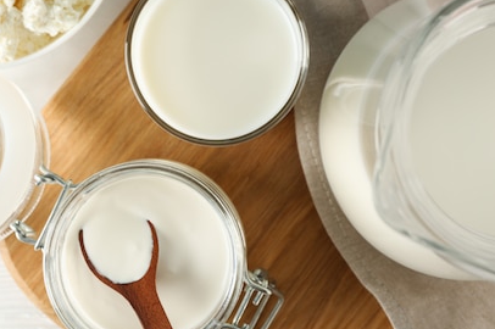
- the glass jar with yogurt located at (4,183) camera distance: 54.1 centimetres
